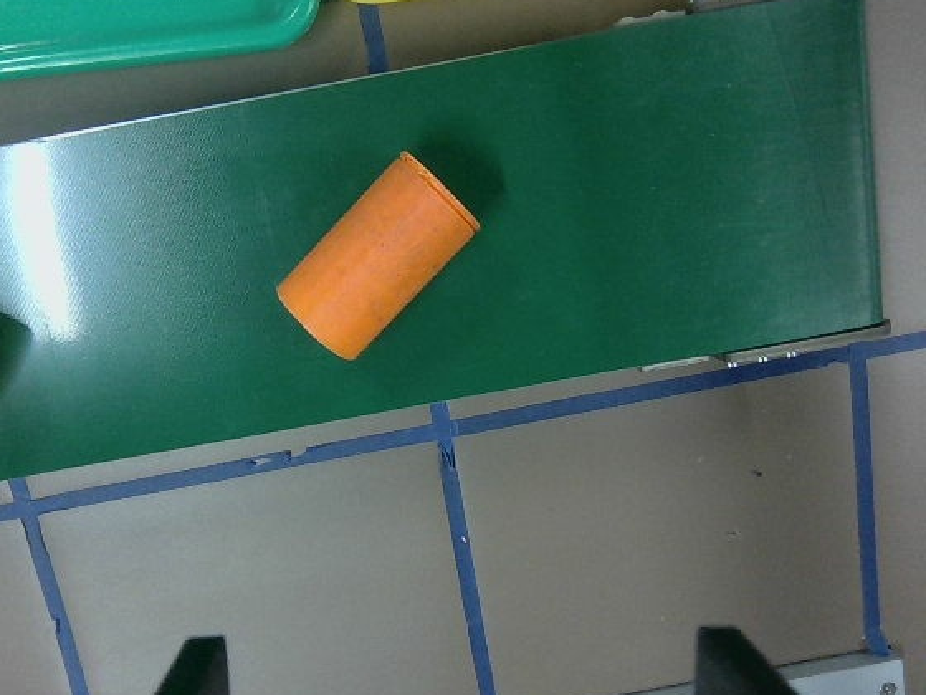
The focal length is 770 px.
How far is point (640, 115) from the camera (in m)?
0.34
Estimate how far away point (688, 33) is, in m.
0.33
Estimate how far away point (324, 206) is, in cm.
34.5
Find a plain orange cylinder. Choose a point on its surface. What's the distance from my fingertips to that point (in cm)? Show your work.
Where the fingertips would meet: at (456, 649), depth: about 16.0 cm
Plain orange cylinder: at (405, 227), depth: about 31.8 cm
Ahead = object depth - fingertip depth = 31.8 - 16.0 = 15.8 cm
Right of the fingertips: about -0.9 cm
Down from the fingertips: about -11.8 cm
Distance = sqrt(ahead^2 + right^2 + down^2) = sqrt(15.8^2 + (-0.9)^2 + (-11.8)^2) = 19.7 cm
